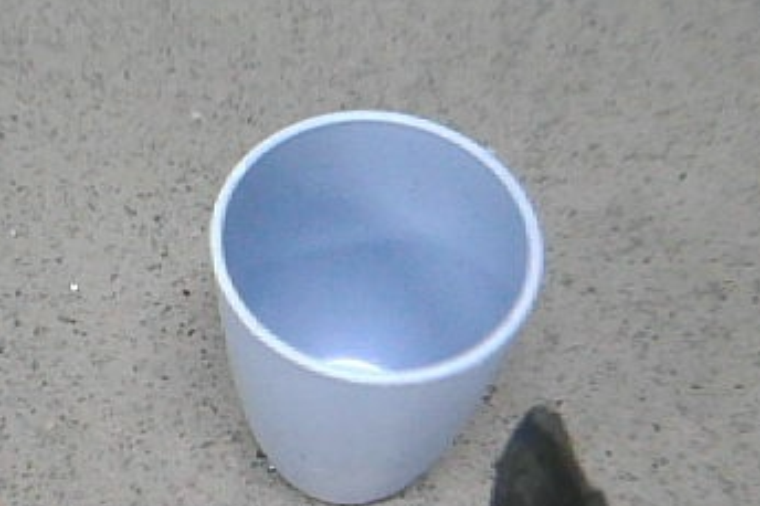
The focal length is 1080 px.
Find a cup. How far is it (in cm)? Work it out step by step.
Location: (374, 239)
Opposite edges: (351, 112), (417, 475)
Span in pixels = sqrt((417 - 351)^2 + (475 - 112)^2) = 369 px
True span ≈ 10.1 cm
Depth = focal length * true span / span in pixels = 1080 * 10.1 / 369 = 29.6 cm
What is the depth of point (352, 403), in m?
0.25
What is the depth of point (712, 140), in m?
0.41
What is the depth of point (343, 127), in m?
0.28
